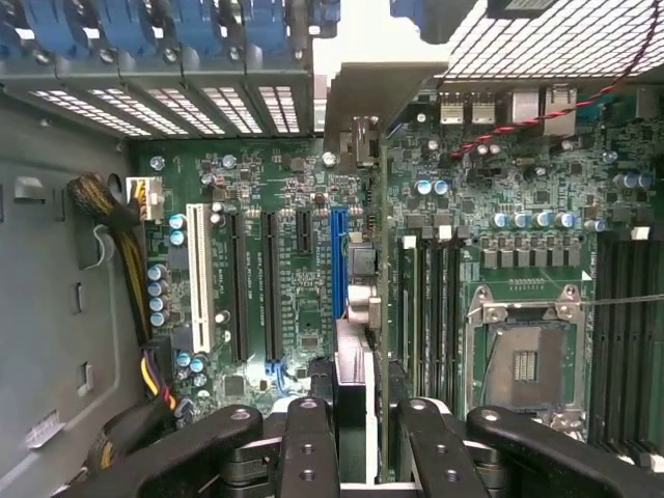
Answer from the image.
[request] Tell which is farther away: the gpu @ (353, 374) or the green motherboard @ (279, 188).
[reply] The green motherboard
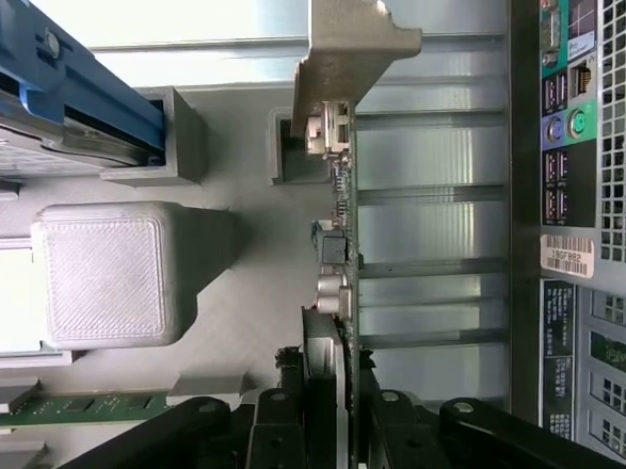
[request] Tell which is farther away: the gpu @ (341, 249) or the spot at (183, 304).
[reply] The gpu @ (341, 249)
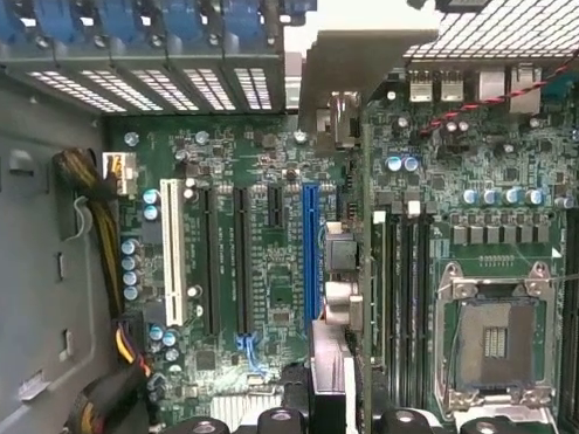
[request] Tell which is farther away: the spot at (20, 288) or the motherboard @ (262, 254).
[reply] The motherboard @ (262, 254)
